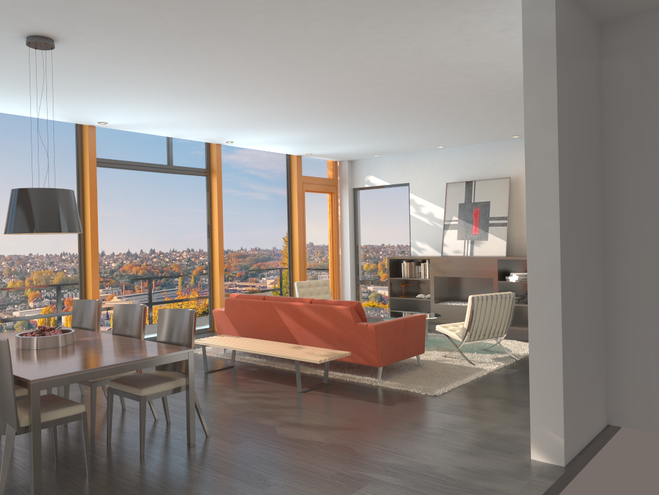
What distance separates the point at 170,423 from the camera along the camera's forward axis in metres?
4.77

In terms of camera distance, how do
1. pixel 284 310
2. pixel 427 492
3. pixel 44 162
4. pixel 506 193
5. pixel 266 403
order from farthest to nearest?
pixel 506 193, pixel 44 162, pixel 284 310, pixel 266 403, pixel 427 492

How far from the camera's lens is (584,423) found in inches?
159

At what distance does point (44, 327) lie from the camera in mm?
4629

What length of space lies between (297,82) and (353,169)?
6080 millimetres

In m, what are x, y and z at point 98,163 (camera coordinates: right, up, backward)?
(-3.29, 1.12, -8.11)

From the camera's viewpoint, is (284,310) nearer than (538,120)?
No

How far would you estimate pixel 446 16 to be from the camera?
4257 millimetres

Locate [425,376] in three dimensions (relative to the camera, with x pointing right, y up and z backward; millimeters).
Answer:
(1023, -1417, -6065)

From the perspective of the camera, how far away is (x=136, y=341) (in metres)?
4.65

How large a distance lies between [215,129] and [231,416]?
4.73m

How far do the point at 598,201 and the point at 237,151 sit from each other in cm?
697

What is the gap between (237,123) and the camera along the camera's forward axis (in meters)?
7.93

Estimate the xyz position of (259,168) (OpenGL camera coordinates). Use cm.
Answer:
(-129, 137, -1055)

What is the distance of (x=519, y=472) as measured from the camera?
3.63 m

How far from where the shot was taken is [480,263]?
9442mm

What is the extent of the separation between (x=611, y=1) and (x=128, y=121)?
19.4 ft

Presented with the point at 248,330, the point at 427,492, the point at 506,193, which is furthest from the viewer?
the point at 506,193

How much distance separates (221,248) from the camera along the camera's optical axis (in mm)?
9586

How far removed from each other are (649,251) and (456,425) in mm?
1986

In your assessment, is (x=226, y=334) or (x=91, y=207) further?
(x=91, y=207)

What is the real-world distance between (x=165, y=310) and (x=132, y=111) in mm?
3436

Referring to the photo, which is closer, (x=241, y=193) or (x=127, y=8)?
(x=127, y=8)
